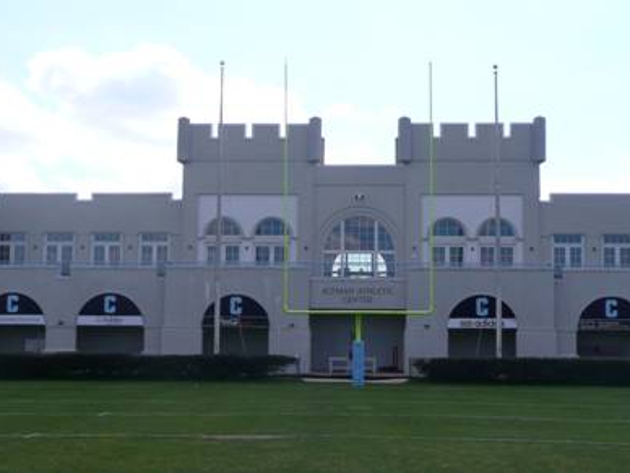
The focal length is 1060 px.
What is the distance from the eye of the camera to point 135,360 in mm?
38442

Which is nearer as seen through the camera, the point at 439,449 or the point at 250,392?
the point at 439,449

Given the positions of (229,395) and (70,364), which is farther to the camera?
(70,364)

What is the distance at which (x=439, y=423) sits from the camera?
22.8 metres

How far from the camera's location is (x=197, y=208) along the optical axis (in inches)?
1919

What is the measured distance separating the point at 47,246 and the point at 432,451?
35459 mm

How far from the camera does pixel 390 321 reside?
46.7 meters

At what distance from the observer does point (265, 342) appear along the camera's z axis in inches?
1818

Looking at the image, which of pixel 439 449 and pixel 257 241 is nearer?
pixel 439 449

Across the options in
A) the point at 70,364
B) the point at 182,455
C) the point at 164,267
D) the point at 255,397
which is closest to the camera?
the point at 182,455

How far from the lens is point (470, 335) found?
151 feet

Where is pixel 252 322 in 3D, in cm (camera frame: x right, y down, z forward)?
(-264, 363, 4467)

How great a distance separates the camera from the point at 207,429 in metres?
21.1

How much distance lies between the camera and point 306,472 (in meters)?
15.9

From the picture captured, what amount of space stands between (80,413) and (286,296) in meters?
20.3

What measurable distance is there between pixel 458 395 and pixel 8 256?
88.8 ft

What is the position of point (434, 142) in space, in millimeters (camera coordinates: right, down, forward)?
(5446, -4298, 48221)

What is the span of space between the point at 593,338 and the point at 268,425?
27.7 m

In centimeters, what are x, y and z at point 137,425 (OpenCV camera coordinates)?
(-367, 389, 2186)

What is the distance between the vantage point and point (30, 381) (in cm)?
3696

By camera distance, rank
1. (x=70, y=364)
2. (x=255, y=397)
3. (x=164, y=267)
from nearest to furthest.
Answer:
(x=255, y=397) < (x=70, y=364) < (x=164, y=267)

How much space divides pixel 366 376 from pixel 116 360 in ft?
32.8

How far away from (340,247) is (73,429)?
28.0m
